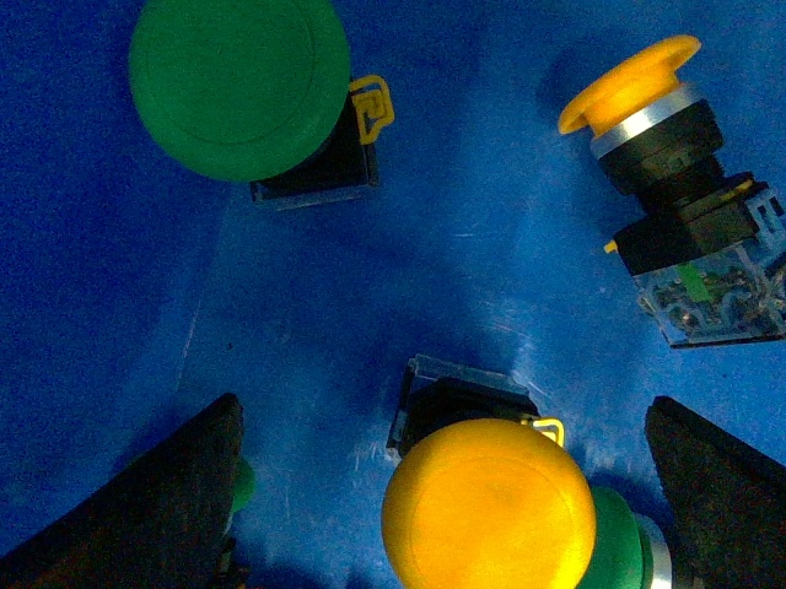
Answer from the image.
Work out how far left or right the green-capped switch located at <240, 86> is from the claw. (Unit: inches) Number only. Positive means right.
-1.4
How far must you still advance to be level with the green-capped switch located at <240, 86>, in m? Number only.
0.016
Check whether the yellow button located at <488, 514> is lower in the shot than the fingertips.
Yes.
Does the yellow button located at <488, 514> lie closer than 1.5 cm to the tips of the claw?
No.
